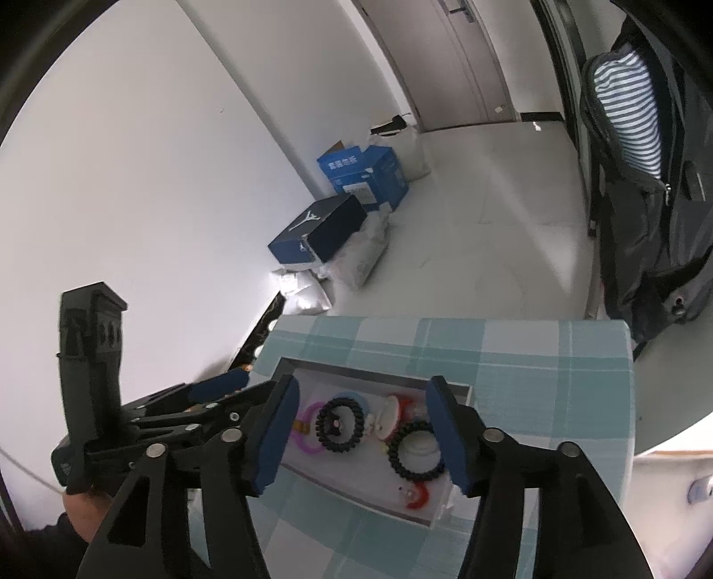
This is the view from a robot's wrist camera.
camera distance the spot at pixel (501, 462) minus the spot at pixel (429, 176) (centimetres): -131.4
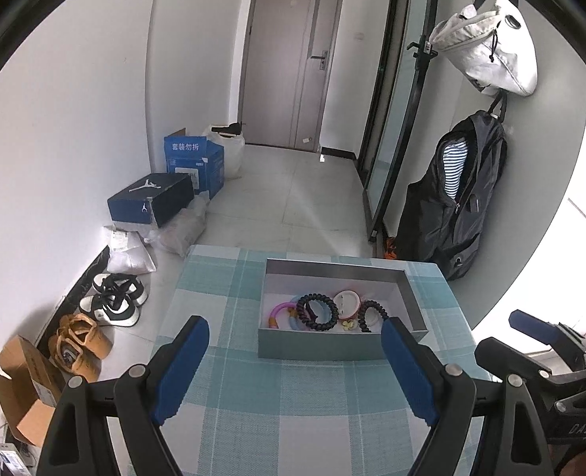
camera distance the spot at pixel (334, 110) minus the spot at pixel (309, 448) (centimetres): 194.1
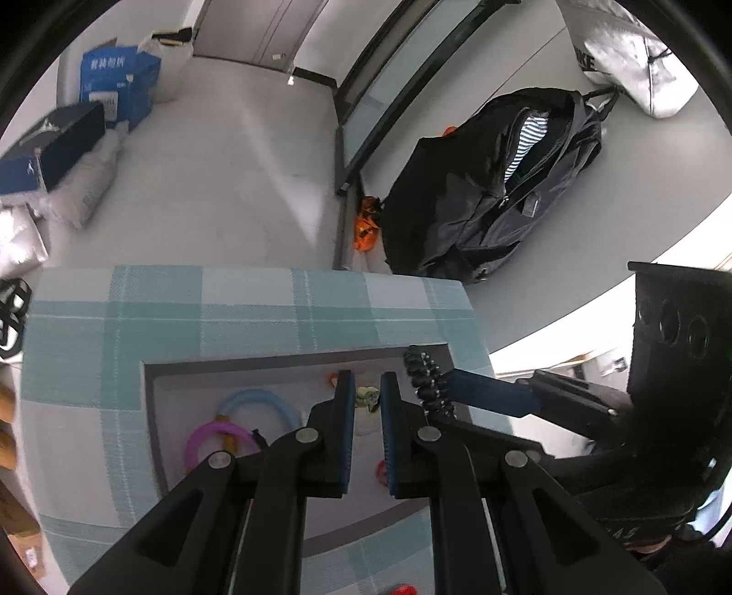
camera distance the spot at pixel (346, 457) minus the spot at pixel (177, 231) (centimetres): -53.7
